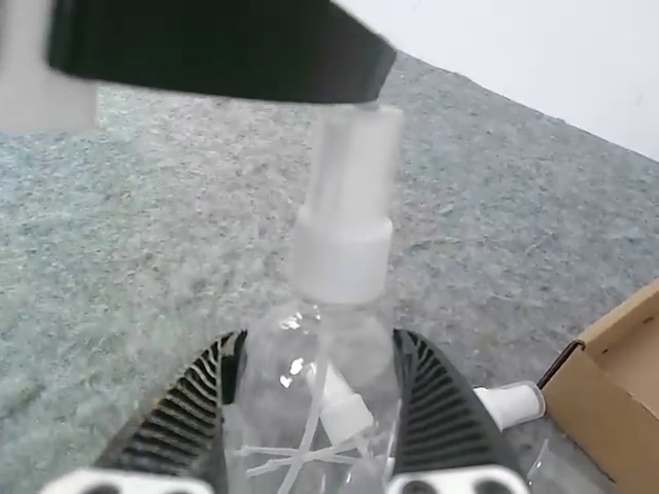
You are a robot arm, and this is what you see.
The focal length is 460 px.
**Question:** Camera distance of the surface at 67,367, in meters? Round it.
**Answer:** around 0.22 metres

**Question:** How far is the surface at 76,479 from where the picture was taken, in meters? Round it.
**Answer:** around 0.07 metres

**Question:** Kindly provide the distance between the surface at 67,367 and the surface at 596,396. (in meters) Round it.
**Answer:** around 0.24 metres

**Question:** Compute the depth of the surface at 85,426 in camera coordinates. (in meters) Round it.
**Answer:** around 0.21 metres

